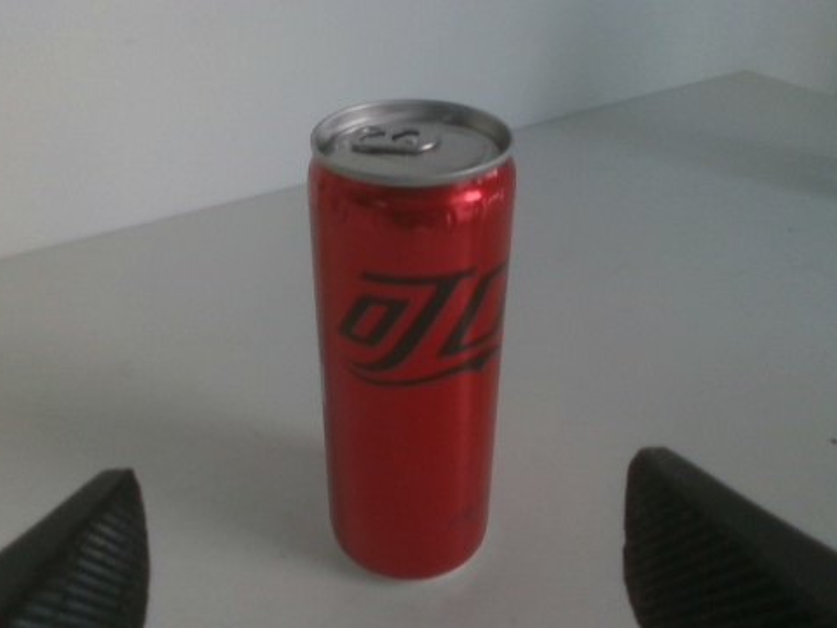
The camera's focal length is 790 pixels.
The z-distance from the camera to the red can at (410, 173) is eighteen centimetres.
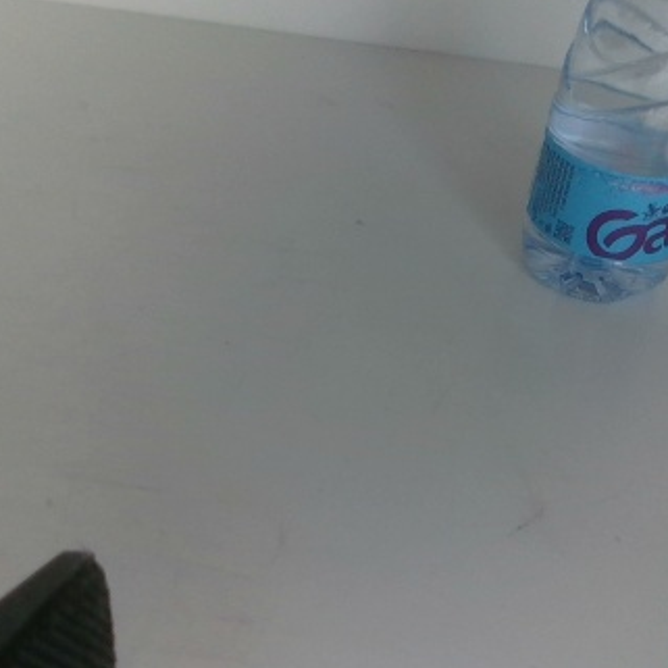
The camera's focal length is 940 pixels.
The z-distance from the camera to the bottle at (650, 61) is thirty-four centimetres.
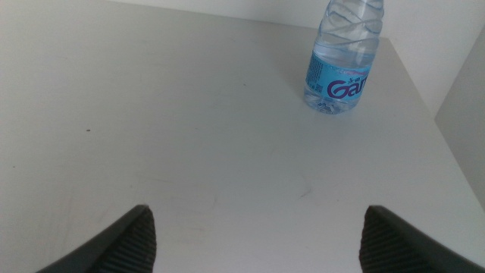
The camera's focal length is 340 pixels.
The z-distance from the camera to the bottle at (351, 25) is thirty-four centimetres.
